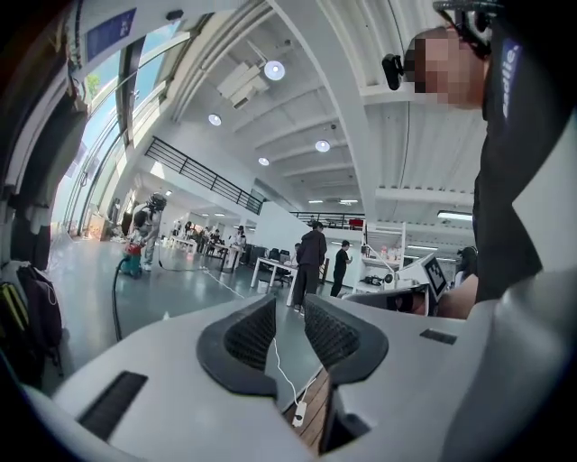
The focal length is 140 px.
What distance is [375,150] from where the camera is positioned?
1.635 meters

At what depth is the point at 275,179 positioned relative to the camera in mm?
8659

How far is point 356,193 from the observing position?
8457 millimetres

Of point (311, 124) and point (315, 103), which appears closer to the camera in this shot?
point (315, 103)

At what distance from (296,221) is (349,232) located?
259.7cm

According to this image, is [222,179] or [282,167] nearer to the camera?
[222,179]

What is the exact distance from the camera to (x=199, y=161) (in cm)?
494.5

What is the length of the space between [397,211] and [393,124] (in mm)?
2608

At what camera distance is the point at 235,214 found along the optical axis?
6.802 m

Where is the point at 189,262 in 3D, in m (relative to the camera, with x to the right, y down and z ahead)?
(-3.037, 1.018, 3.605)

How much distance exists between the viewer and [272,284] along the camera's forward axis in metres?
3.934

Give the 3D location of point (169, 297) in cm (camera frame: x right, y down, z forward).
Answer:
(-158.7, 90.8, 135.4)

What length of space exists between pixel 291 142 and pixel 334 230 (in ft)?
16.011

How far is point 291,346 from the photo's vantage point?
3.924 ft

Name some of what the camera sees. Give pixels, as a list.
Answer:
- cleaner (132,262)

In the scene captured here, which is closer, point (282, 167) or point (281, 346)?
point (281, 346)

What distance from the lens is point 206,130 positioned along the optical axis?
15.583ft

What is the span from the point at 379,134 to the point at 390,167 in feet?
2.324
